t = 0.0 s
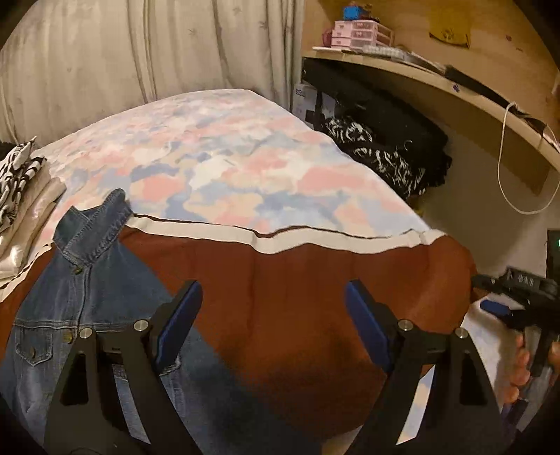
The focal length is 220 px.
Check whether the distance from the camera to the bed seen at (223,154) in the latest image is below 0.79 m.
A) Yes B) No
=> A)
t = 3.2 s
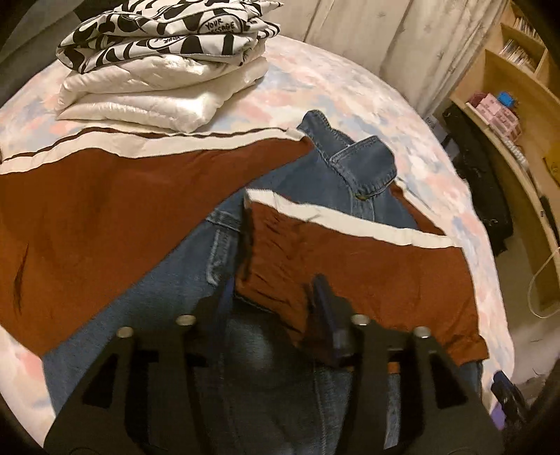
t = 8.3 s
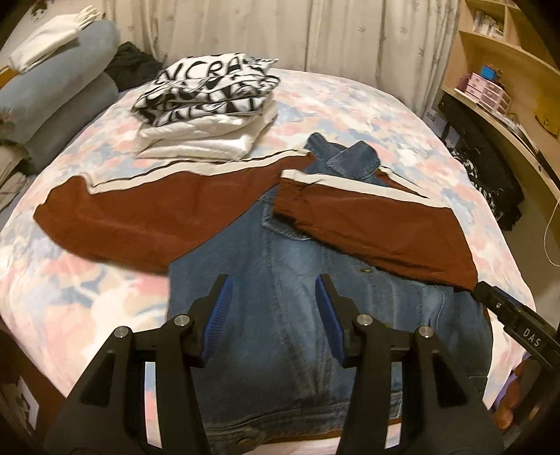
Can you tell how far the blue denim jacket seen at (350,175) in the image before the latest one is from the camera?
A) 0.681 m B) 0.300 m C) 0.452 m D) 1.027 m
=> B)
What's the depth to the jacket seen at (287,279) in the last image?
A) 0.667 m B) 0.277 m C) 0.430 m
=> B)
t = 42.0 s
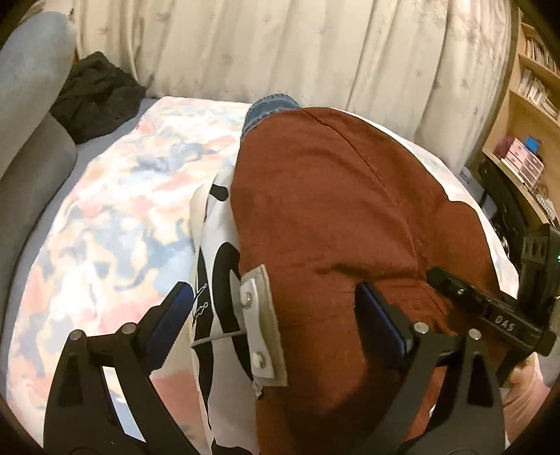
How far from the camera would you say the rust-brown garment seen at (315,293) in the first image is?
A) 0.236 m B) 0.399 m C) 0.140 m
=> A)
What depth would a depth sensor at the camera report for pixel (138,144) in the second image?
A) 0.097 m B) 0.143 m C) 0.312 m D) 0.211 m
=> D)
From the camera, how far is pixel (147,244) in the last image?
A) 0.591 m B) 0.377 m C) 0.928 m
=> B)
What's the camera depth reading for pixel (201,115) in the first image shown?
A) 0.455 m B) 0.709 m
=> B)
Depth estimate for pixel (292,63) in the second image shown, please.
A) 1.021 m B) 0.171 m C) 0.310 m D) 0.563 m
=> D)
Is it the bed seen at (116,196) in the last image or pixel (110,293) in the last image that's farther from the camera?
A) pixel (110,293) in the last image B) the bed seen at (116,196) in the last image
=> B)
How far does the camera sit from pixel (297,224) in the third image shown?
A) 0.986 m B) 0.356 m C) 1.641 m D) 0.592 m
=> B)
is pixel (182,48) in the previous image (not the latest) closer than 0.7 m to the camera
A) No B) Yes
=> A)
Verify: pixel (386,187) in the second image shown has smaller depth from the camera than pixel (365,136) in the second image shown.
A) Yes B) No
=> A)
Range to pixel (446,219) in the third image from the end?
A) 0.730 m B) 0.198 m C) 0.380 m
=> C)
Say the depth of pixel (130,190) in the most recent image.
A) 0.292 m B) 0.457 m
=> B)
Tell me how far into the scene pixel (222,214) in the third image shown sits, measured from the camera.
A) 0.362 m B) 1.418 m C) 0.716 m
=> A)
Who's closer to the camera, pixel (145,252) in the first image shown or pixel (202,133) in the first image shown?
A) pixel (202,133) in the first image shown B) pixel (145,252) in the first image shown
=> B)
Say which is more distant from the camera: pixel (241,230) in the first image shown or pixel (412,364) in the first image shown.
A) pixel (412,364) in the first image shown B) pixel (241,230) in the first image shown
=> B)
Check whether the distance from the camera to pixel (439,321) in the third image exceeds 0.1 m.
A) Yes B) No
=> A)
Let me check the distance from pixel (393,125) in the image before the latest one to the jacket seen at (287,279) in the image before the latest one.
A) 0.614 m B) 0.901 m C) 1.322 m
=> B)
